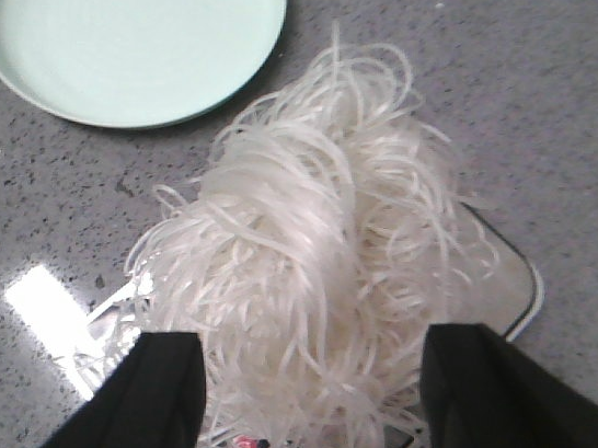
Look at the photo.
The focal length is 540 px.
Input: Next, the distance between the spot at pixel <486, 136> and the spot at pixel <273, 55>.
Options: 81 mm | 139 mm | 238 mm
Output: 139 mm
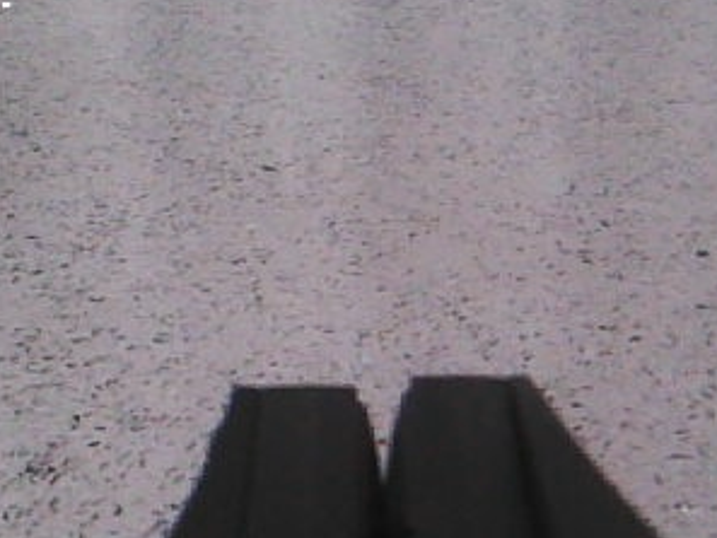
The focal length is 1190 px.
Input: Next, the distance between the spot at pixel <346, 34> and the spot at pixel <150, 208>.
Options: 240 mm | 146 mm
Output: 146 mm
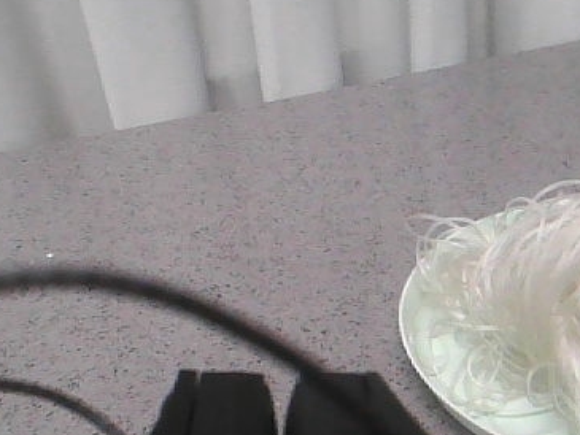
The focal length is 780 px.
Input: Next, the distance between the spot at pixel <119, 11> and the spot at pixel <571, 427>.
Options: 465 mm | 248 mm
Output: 465 mm
